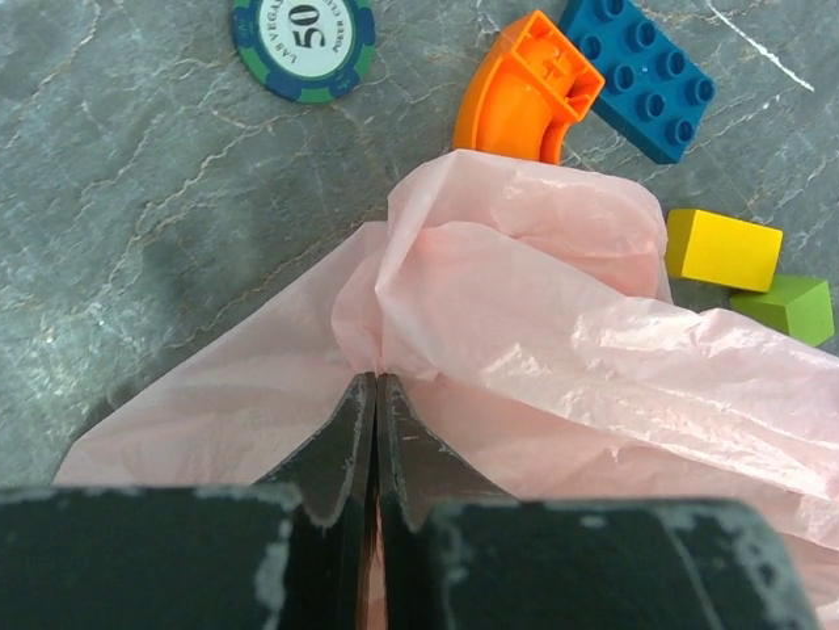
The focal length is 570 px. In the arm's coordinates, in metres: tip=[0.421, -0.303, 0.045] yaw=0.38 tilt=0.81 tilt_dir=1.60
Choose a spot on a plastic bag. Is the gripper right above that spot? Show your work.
Plastic bag: pixel (601, 394)
Where the gripper would land: (342, 362)
Gap right in the image: about 0.033 m
Gap up in the image: about 0.006 m (measured in the arm's xy plane; from this camera angle, the point appears below the landing spot)
Image right, in the arm's axes = (cos(yaw), sin(yaw)) = (cos(0.38), sin(0.38)) = (0.929, 0.371)
Image up, in the arm's axes = (-sin(yaw), cos(yaw)) = (-0.371, 0.929)
Move = gap right * image right + gap up * image up = 0.033 * (0.929, 0.371) + 0.006 * (-0.371, 0.929) = (0.028, 0.018) m
Target = tip + move = (0.421, -0.303) + (0.028, 0.018) = (0.449, -0.285) m
Distance to move = sqrt(0.028^2 + 0.018^2) = 0.033 m
Lined up (within 0.02 m)? 0.033 >= 0.02, so no
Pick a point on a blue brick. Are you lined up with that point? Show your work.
Blue brick: pixel (658, 92)
Where the gripper would land: (342, 362)
Gap right in the image: about 0.105 m
Gap up in the image: about 0.087 m
Image right, in the arm's axes = (cos(yaw), sin(yaw)) = (cos(0.38), sin(0.38)) = (0.929, 0.371)
Image up, in the arm's axes = (-sin(yaw), cos(yaw)) = (-0.371, 0.929)
Move = gap right * image right + gap up * image up = 0.105 * (0.929, 0.371) + 0.087 * (-0.371, 0.929) = (0.065, 0.120) m
Target = tip + move = (0.421, -0.303) + (0.065, 0.120) = (0.486, -0.183) m
Distance to move = sqrt(0.065^2 + 0.120^2) = 0.136 m
Lined up (within 0.02 m)? 0.136 >= 0.02, so no
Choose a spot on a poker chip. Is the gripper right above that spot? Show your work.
Poker chip: pixel (303, 40)
Where the gripper would land: (342, 362)
Gap right in the image: about -0.012 m
Gap up in the image: about 0.093 m
Image right, in the arm's axes = (cos(yaw), sin(yaw)) = (cos(0.38), sin(0.38)) = (0.929, 0.371)
Image up, in the arm's axes = (-sin(yaw), cos(yaw)) = (-0.371, 0.929)
Move = gap right * image right + gap up * image up = -0.012 * (0.929, 0.371) + 0.093 * (-0.371, 0.929) = (-0.046, 0.082) m
Target = tip + move = (0.421, -0.303) + (-0.046, 0.082) = (0.375, -0.221) m
Distance to move = sqrt((-0.046)^2 + 0.082^2) = 0.094 m
Lined up (within 0.02 m)? 0.094 >= 0.02, so no
